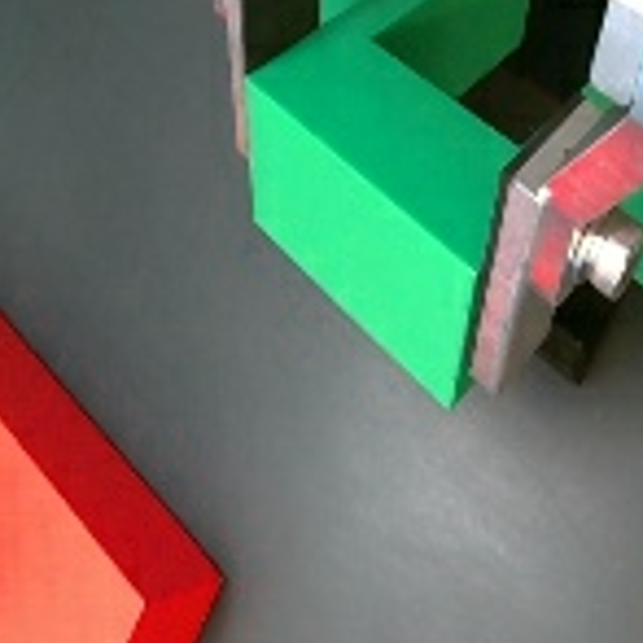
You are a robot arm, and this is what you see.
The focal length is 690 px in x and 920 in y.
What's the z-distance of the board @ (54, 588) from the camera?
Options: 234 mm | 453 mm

234 mm

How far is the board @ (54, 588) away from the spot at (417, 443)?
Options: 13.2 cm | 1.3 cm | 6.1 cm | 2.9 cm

13.2 cm

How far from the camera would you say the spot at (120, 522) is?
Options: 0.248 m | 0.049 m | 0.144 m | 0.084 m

0.248 m

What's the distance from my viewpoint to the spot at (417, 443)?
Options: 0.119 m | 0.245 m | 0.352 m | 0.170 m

0.245 m

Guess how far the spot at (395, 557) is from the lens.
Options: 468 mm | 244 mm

244 mm

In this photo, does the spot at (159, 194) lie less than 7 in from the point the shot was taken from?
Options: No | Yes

No

